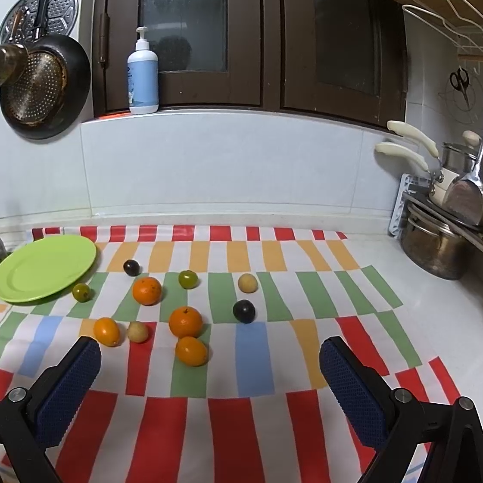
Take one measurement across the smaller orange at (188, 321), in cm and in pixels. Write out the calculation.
Actual size ≈ 4.0 cm
Endpoints: (168, 322), (202, 321)
Size in pixels = √((202 − 168)² + (322 − 321)²) = 34 px
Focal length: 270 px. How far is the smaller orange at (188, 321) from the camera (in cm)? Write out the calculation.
Distance = focal length × actual size / size in pixels = 270 × 4.0 / 34 = 31.8 cm
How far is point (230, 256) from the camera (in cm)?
47.8
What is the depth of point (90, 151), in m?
0.467
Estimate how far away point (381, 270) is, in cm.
43.2
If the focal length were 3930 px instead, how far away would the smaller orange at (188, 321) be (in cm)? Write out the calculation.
Distance = focal length × actual size / size in pixels = 3930 × 4.0 / 34 = 462.4 cm
